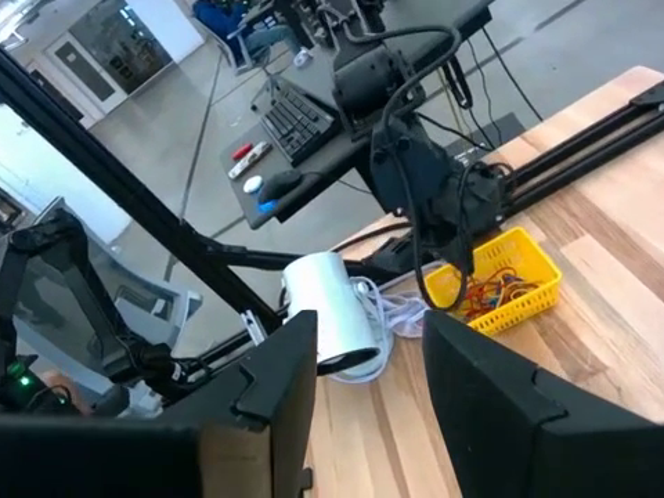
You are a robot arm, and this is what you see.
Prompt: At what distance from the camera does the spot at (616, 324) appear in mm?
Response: Looks like 518 mm.

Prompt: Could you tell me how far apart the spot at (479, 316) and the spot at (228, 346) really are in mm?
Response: That's roughly 477 mm.

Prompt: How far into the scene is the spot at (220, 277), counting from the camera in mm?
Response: Maybe 699 mm.

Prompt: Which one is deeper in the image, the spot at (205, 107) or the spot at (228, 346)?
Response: The spot at (205, 107), by depth.

